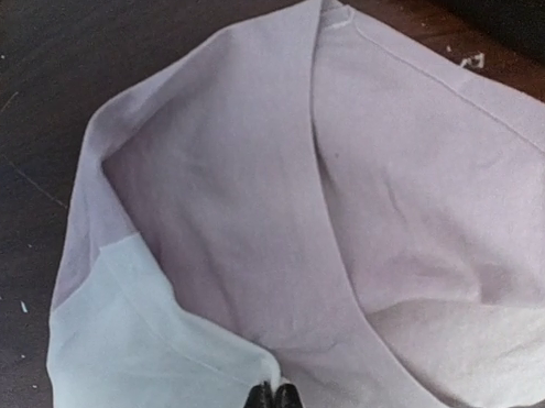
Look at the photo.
What is the depth value of point 377,196? (in metres) A rough figure will do. Format: JSON

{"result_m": 0.09}

Give the 3D distance separating point 291,373 and point 35,398. (in metres) A rough figure will do. Format: JSON

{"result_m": 0.11}

Point 334,393 is how far from the camera? (in metres) A rough figure will do. Format: JSON

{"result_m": 0.09}

Determine whether point 35,330 is positioned at a distance of less than 0.07 m from the camera. Format: JSON

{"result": false}

How far is point 65,204 from me, looking through this camera? (in metres) A rough figure will do. Format: JSON

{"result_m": 0.11}

Quick one: depth of point 270,354? (in metres) A rough figure will do. Format: JSON

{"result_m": 0.09}

